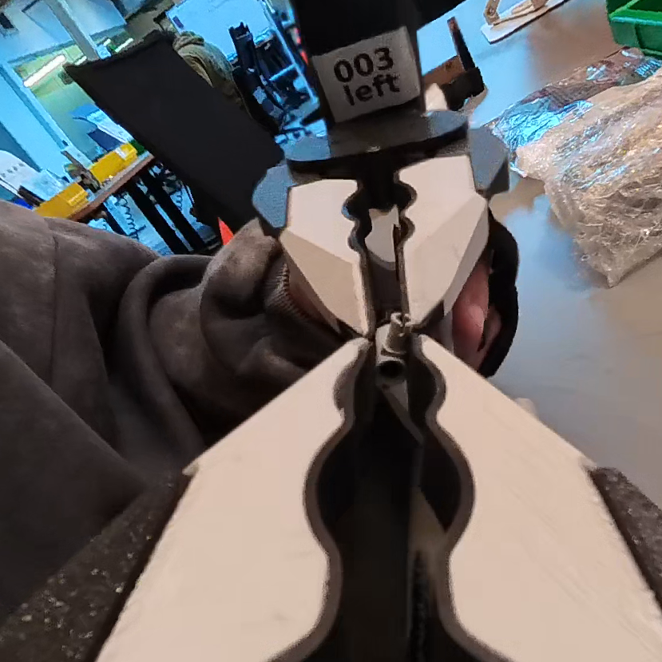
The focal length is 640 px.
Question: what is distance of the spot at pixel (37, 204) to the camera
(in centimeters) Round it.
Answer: The depth is 384 cm.

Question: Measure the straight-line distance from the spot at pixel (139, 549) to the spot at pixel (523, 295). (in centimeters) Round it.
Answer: Roughly 34 cm in a straight line.

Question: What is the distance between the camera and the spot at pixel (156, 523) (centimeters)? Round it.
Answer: Looks like 9 cm.

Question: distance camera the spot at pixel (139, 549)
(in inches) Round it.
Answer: Looks like 3 in.

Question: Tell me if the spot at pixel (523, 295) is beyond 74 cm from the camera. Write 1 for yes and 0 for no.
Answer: 0

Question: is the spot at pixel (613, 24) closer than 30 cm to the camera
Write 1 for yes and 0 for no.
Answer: 0

